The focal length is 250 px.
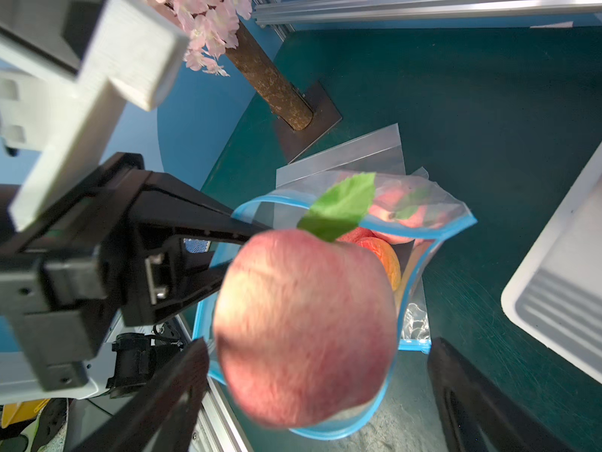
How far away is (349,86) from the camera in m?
0.511

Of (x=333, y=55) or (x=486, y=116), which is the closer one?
(x=486, y=116)

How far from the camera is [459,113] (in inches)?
14.36

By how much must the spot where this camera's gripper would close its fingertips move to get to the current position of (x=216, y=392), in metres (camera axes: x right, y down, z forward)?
(-0.162, 0.242, 0.400)

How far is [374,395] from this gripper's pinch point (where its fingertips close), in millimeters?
26

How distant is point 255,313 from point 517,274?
0.243m

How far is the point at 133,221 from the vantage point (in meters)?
0.114

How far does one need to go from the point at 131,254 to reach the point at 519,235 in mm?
375

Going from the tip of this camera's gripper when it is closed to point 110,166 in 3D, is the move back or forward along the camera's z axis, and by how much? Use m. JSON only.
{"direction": "forward", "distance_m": 0.042}

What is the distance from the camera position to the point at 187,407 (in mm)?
93

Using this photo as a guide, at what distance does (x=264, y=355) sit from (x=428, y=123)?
0.418 m

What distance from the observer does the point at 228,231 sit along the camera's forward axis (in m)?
0.135

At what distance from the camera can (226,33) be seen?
359 mm

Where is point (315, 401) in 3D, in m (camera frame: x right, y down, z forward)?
(0.005, 0.055, 0.088)

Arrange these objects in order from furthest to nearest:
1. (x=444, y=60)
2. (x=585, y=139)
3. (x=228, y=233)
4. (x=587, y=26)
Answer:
(x=444, y=60), (x=587, y=26), (x=585, y=139), (x=228, y=233)

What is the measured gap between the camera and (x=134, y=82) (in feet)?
0.298

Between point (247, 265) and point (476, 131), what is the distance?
39.2 cm

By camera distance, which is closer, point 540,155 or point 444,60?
point 540,155

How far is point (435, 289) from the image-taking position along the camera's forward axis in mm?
324

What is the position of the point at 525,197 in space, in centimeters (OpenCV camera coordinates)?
(27.4, -3.2, 29.3)

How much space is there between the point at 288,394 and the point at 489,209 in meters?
0.341

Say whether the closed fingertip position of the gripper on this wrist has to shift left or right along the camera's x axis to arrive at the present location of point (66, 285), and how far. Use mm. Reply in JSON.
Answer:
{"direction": "left", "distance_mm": 86}

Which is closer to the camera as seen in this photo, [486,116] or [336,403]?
[336,403]

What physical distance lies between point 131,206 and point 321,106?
50.0cm

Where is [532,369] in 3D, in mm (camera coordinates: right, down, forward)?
(238, 137, 255)

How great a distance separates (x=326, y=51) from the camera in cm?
58.6

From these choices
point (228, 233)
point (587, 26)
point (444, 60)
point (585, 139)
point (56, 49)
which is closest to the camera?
point (56, 49)
